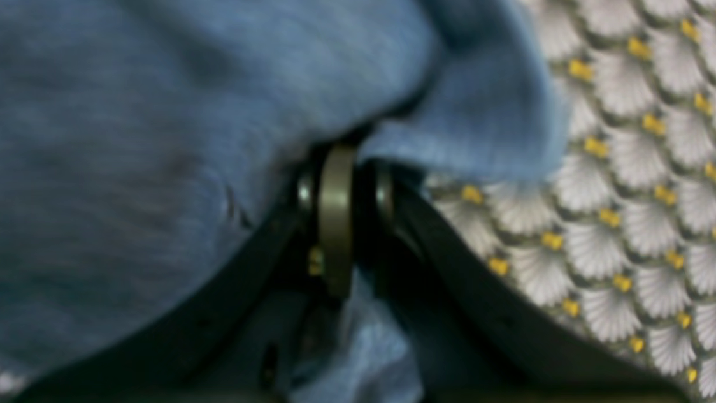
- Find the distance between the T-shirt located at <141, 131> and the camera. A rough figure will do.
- approximately 10 cm
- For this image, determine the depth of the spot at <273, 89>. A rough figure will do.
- approximately 10 cm
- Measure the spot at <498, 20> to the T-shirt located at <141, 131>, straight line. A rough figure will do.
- approximately 11 cm
